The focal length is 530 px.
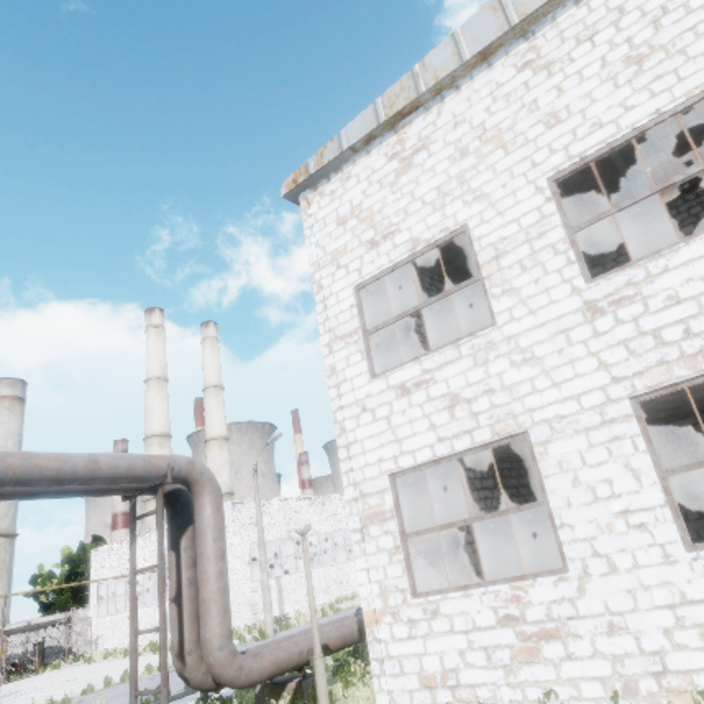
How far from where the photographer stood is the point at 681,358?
22.4 ft

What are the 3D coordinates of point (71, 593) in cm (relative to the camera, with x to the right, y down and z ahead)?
(-2380, 2070, 4928)

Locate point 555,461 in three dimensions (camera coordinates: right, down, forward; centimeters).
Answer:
(313, 167, 776)

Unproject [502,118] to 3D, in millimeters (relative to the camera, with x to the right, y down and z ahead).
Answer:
(2854, -4380, 9436)

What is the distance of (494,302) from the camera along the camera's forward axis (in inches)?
351

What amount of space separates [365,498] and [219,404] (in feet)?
181

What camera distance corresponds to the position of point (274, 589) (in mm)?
36625

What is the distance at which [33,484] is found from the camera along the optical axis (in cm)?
953

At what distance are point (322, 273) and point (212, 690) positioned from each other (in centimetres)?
900

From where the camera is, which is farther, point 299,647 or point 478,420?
point 299,647

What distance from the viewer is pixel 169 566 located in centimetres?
1187

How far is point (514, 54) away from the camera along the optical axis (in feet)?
31.2

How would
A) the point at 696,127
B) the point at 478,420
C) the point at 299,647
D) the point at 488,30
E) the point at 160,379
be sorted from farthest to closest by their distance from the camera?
1. the point at 160,379
2. the point at 696,127
3. the point at 299,647
4. the point at 488,30
5. the point at 478,420

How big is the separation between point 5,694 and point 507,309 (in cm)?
3550

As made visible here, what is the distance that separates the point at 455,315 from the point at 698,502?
8.84m

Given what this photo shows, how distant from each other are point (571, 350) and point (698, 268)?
210 centimetres

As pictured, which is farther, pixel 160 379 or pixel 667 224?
pixel 160 379

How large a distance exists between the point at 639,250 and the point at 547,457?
37.6ft

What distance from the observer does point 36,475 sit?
31.1 ft

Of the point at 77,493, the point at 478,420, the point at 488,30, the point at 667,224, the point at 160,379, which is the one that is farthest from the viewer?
the point at 160,379

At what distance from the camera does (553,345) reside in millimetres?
8079

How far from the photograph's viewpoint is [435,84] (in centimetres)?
1034

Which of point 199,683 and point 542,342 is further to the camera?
point 199,683
